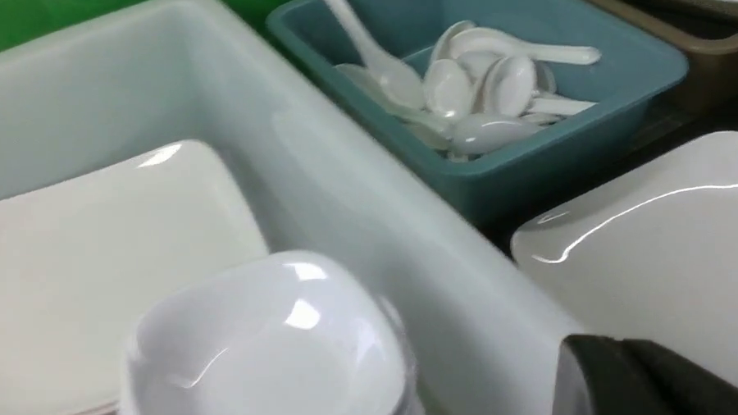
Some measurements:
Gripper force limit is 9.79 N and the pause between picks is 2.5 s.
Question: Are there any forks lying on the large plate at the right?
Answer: No, it's empty.

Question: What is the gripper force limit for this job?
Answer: 9.79 N

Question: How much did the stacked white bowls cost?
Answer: I can't tell the price of the bowls from a photo.

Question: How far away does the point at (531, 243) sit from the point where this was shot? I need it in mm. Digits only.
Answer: 551

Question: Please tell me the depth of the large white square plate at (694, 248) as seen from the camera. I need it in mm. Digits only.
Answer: 532

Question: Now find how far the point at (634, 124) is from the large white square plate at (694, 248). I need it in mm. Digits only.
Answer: 104

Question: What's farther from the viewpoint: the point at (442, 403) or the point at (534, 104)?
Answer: point at (534, 104)

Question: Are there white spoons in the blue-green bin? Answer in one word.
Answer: Yes

